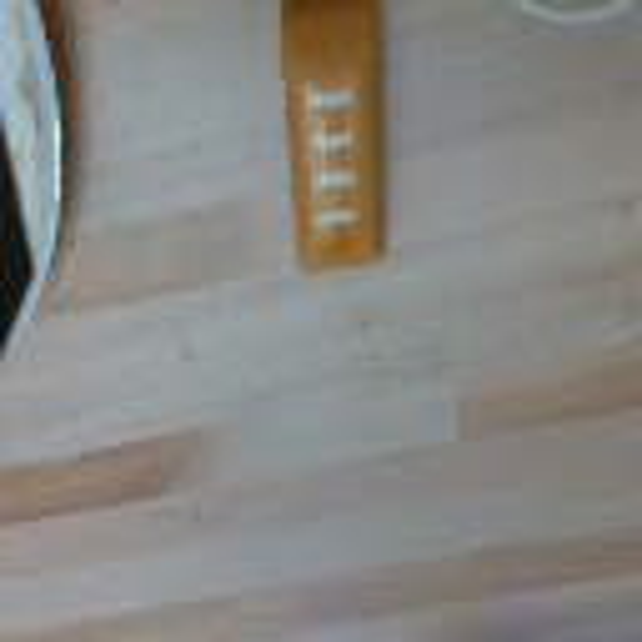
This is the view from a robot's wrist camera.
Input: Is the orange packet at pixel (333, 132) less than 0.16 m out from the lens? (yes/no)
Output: no
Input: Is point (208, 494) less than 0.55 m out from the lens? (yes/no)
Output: yes
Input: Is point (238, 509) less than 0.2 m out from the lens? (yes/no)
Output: no
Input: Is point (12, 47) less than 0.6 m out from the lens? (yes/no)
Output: yes
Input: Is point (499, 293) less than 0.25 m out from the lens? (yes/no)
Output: no
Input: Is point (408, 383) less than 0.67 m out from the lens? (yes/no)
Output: yes
